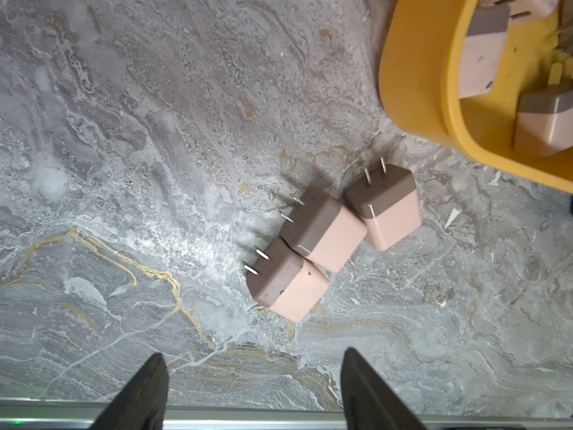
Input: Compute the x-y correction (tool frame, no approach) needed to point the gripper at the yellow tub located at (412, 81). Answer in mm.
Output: 84mm to the right, 82mm up
